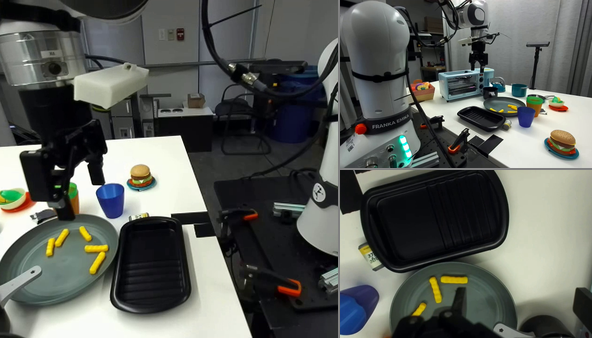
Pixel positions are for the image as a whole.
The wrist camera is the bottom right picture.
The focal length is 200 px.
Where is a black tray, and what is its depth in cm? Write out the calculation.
Pixel: (409, 229)
Edges: (364, 235), (506, 198)
Size in pixels = √((506 − 364)² + (235 − 198)²) = 147 px
Real size ≈ 26.2 cm
Depth = focal length × real size / size in pixels = 200 × 26.2 / 147 = 35.6 cm
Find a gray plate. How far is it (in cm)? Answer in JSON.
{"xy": [481, 299], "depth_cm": 42.3}
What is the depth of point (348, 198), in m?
0.373
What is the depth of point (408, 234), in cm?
38.8
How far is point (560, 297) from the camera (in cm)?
43.4
